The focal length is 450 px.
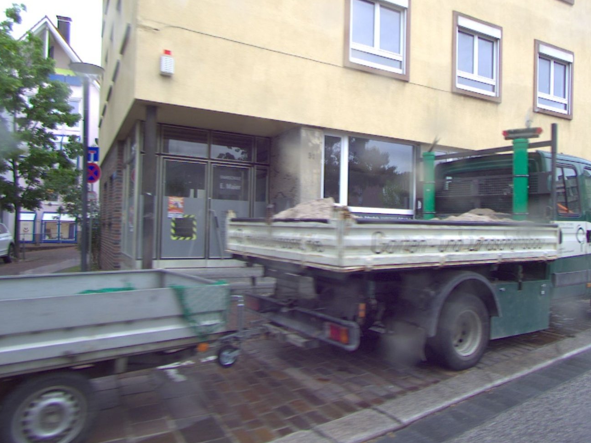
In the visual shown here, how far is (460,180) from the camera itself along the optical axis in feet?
20.4

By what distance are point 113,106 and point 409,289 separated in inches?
347

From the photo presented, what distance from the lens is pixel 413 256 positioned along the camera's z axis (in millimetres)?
3853

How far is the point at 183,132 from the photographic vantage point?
10496 millimetres

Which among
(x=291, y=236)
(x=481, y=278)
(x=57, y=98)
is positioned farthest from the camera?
(x=57, y=98)

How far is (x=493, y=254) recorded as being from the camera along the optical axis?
4428 mm

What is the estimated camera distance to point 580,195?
18.5 ft

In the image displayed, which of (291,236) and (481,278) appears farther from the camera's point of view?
(481,278)

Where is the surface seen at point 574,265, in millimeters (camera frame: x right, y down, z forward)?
(3625, 549, 5670)

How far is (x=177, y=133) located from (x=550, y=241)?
8.07m

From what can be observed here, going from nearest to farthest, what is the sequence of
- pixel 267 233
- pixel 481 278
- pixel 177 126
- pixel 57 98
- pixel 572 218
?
pixel 267 233 → pixel 481 278 → pixel 572 218 → pixel 177 126 → pixel 57 98

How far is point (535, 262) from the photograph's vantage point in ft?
17.6

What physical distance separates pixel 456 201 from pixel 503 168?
1050 millimetres

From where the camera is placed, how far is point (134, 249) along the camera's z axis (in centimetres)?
897

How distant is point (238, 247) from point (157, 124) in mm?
5124

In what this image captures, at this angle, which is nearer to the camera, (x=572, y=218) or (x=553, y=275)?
(x=553, y=275)

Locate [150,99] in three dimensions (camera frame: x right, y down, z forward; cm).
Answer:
(-244, -198, 764)

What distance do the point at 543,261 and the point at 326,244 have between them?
3096mm

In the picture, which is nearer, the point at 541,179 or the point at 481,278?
the point at 481,278

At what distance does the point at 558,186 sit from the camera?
5315 mm

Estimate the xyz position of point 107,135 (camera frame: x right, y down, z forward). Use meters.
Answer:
(-5.11, -2.25, 12.38)

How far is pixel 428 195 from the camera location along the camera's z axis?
6561 mm

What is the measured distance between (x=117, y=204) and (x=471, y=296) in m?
9.15
